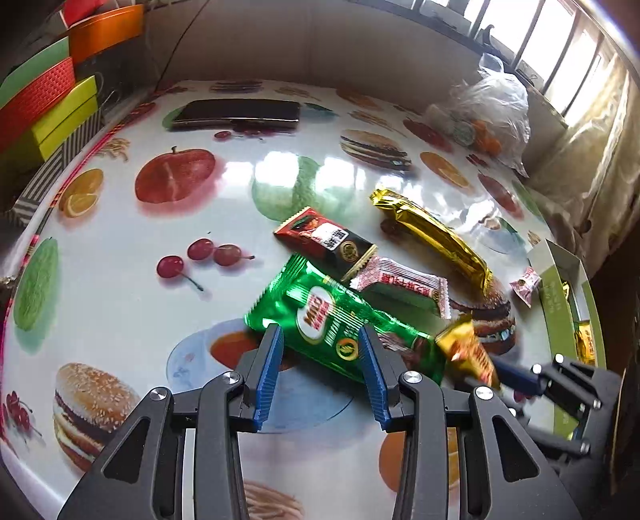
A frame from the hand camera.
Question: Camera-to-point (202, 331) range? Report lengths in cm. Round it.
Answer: Somewhere near 13 cm.

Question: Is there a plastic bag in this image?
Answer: yes

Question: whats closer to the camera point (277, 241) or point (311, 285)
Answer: The closer one is point (311, 285).

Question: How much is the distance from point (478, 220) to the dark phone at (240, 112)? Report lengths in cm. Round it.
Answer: 31 cm

